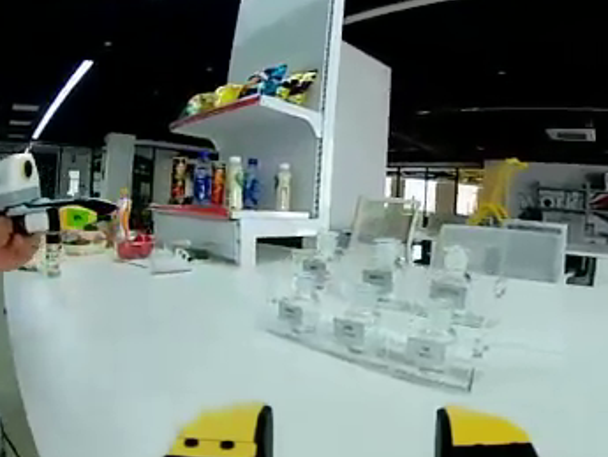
<question>What's the camera depth reading for point column 559, row 346 in mm? Answer in a sentence.</question>
<answer>The depth is 456 mm.</answer>
<question>What's the camera depth reading for point column 399, row 0 in mm? Answer in a sentence.</question>
<answer>The depth is 2735 mm.</answer>
<question>What's the camera depth reading for point column 526, row 274 in mm? Answer in a sentence.</question>
<answer>The depth is 1056 mm.</answer>
